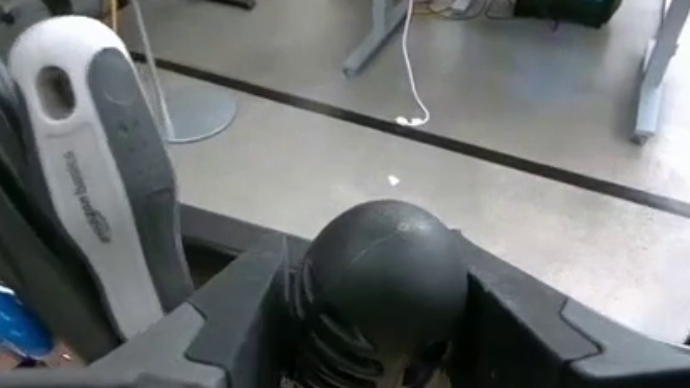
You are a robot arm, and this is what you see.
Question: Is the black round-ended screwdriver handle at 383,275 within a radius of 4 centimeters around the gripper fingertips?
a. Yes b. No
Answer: a

